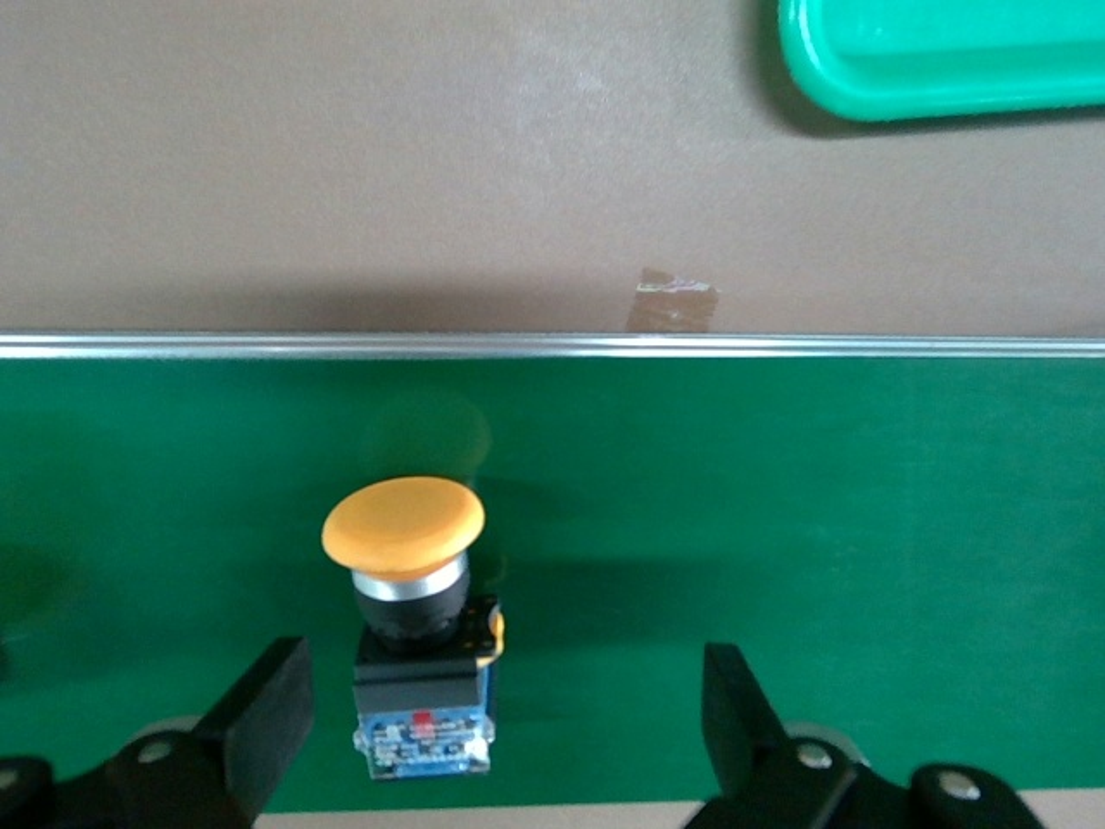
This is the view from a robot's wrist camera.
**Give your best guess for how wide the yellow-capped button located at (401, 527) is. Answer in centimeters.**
3.8 centimeters

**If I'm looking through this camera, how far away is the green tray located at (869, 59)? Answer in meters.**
0.210 meters

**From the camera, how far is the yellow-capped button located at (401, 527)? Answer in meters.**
0.161 meters

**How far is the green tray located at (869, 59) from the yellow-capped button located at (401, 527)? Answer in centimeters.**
20.1 centimeters

